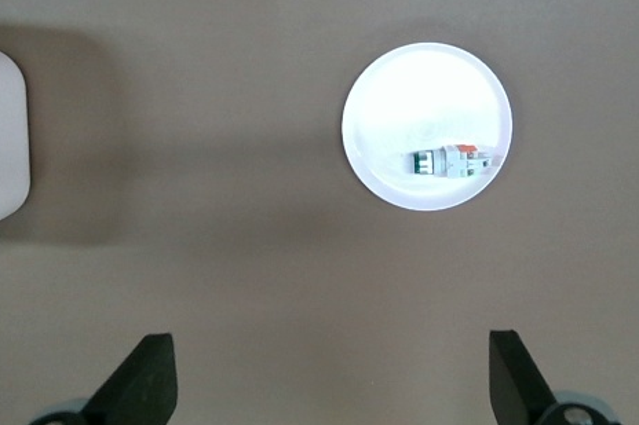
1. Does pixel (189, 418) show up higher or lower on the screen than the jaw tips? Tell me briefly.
In the image, pixel (189, 418) appears lower than the jaw tips.
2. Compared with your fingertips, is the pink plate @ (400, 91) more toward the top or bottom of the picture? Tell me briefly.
The pink plate @ (400, 91) is closer to the top edge than the fingertips.
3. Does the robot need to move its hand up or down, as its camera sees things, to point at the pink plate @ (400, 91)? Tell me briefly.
That's a move up.
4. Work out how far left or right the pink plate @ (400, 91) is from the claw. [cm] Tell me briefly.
5.0 centimeters right, roughly.
